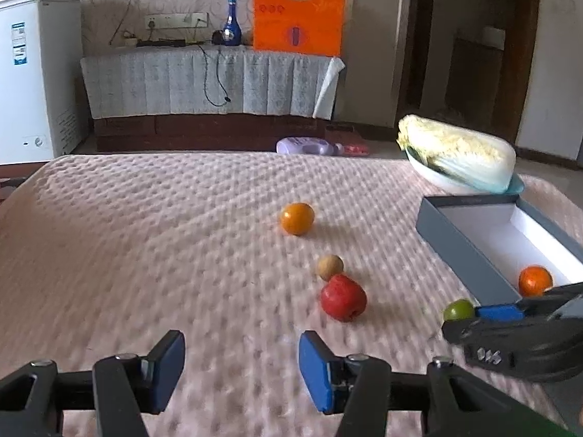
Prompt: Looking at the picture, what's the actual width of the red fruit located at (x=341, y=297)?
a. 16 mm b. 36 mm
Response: b. 36 mm

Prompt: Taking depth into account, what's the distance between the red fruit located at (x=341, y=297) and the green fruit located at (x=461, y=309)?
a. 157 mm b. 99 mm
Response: b. 99 mm

